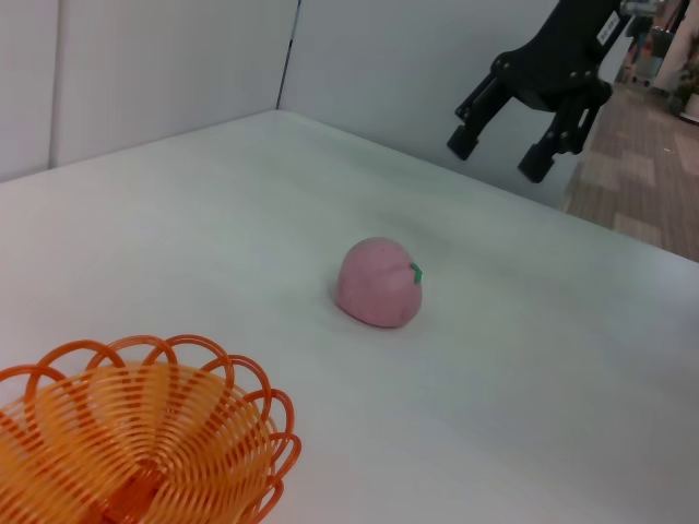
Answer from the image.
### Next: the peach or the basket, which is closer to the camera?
the basket

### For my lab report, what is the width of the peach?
5.7 cm

